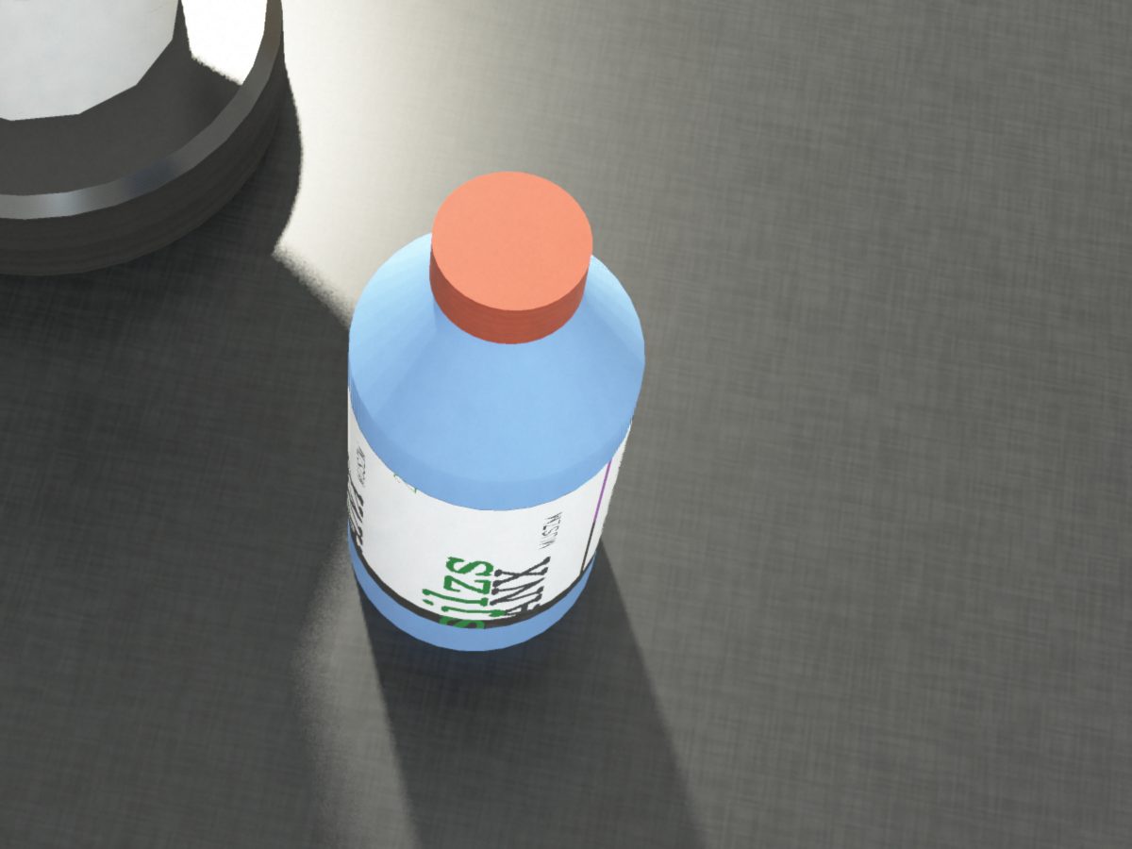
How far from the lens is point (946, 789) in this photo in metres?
0.500

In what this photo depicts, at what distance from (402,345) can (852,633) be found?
15.8 centimetres

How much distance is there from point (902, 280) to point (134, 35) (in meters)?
0.207

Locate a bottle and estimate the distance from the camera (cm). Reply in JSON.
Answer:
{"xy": [488, 416], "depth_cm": 41.0}

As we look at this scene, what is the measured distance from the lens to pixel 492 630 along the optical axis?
49.3cm

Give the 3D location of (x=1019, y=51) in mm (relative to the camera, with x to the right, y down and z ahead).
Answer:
(128, -105, 598)

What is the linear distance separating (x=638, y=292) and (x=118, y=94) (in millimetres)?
140

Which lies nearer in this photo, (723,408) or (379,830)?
(379,830)

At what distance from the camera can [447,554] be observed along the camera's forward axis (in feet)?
1.487

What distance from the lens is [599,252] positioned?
556mm

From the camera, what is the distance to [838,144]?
0.578m

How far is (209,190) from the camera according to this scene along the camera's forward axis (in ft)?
1.755

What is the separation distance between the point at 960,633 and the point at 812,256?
110 mm

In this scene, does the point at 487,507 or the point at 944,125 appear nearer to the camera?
the point at 487,507

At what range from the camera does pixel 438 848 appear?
0.482 metres

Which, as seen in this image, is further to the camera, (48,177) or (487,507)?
(48,177)

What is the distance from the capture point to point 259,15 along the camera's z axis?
1.761ft

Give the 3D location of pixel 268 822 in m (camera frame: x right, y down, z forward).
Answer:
(-0.067, 0.090, 0.481)
